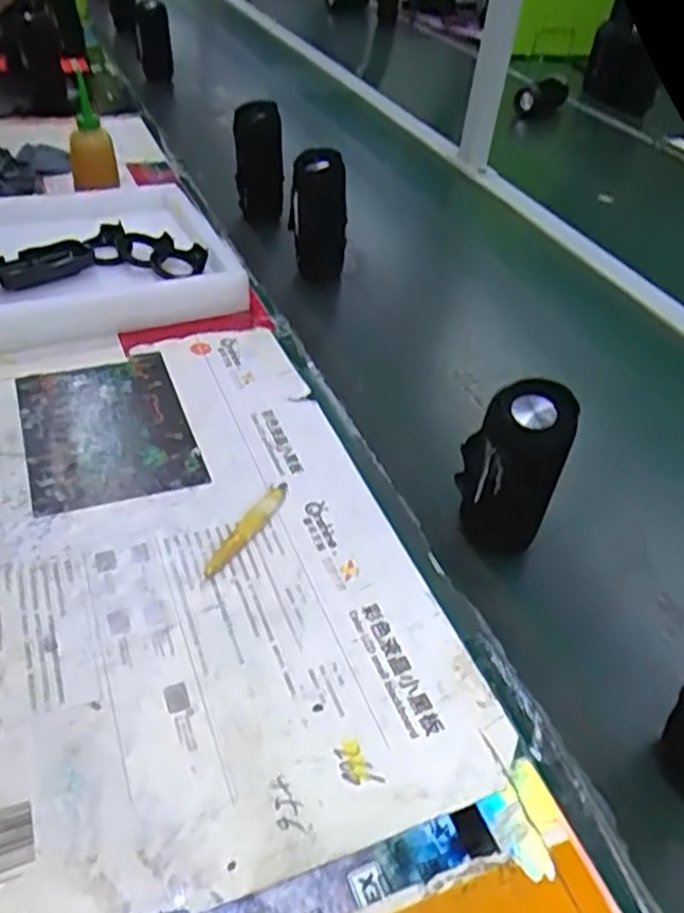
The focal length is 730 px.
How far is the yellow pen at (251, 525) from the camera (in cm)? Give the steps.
Edge pixels: (287, 487), (204, 573)
Physical span across the line of sight ≈ 9.7 cm
Span in pixels = √((287 − 204)² + (573 − 487)²) = 120 px
Distance = focal length × physical span / span in pixels = 730 × 9.7 / 120 = 59.0 cm
